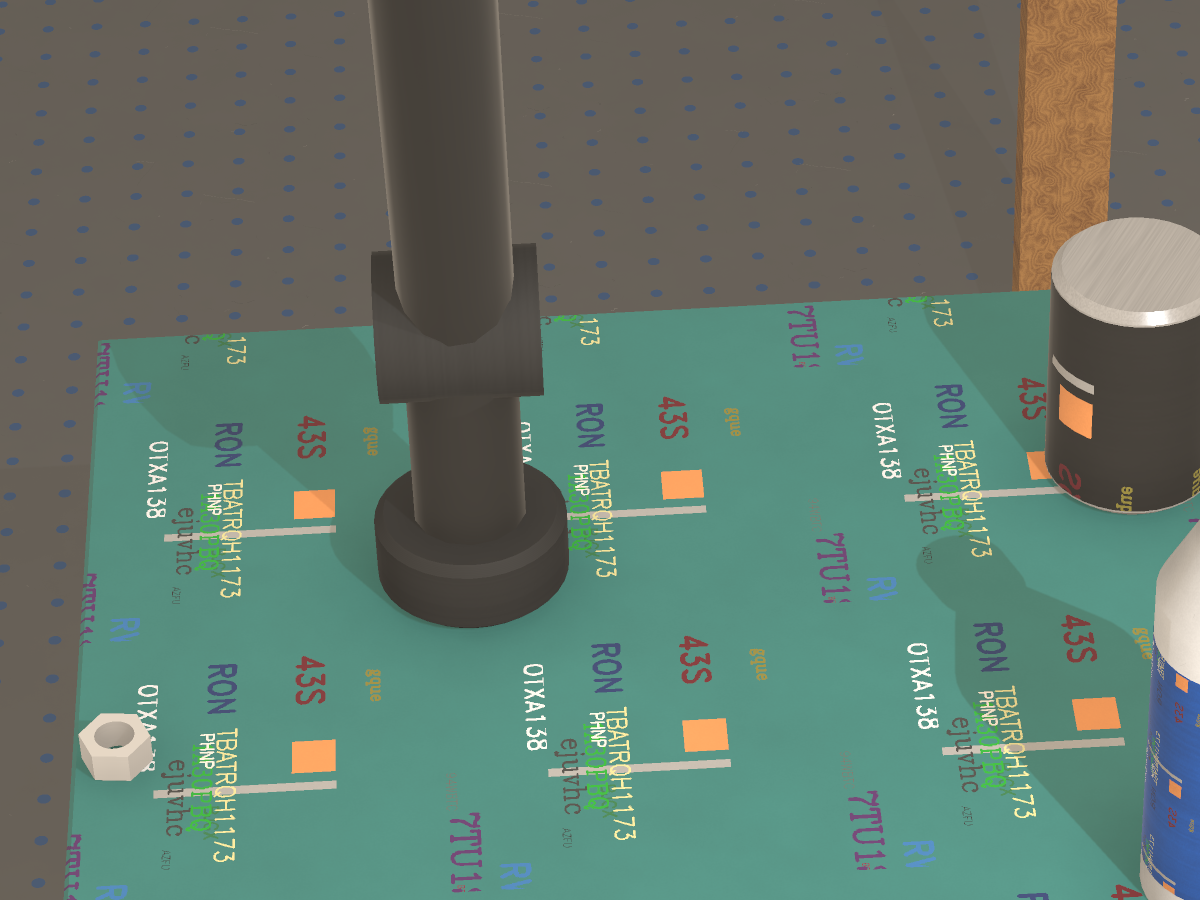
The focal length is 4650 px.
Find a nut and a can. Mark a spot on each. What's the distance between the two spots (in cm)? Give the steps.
Nut: pixel (111, 736), depth: about 190.5 cm
Can: pixel (1125, 366), depth: about 194.6 cm
Gap in the image plane: about 44.7 cm
Depth gap = 194.6 - 190.5 = 4.1 cm
Straight-line distance = sqrt(gap in the image plane^2 + depth gap^2) = sqrt(44.7^2 + 4.1^2) = 44.9 cm
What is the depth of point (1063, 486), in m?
2.007
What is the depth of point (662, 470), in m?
2.034
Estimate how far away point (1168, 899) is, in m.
1.807
